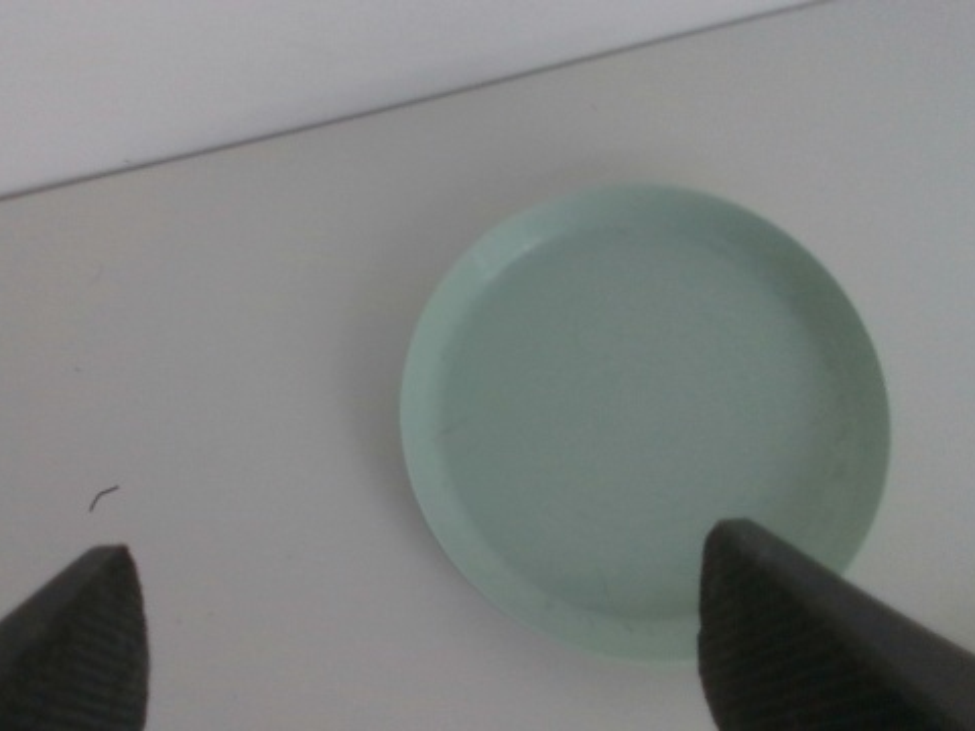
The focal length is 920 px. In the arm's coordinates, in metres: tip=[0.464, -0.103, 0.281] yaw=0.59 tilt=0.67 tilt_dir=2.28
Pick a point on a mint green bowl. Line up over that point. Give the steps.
Mint green bowl: at (642, 384)
Where the gripper would land: (484, 636)
Error right in the image ≈ 0.072 m
Error up in the image ≈ 0.101 m
Image right, in the arm's axes = (cos(yaw), sin(yaw)) = (cos(0.59), sin(0.59)) = (0.831, 0.556)
Image up, in the arm's axes = (-sin(yaw), cos(yaw)) = (-0.556, 0.831)
Move = error right × image right + error up × image up = 0.072 × (0.831, 0.556) + 0.101 × (-0.556, 0.831) = (0.004, 0.124) m
Target = tip + move = (0.464, -0.103) + (0.004, 0.124) = (0.468, 0.021) m
Distance to move = √(0.004² + 0.124²) = 0.124 m
Lined up already (within 0.02 m)? 0.124 ≥ 0.02, so no
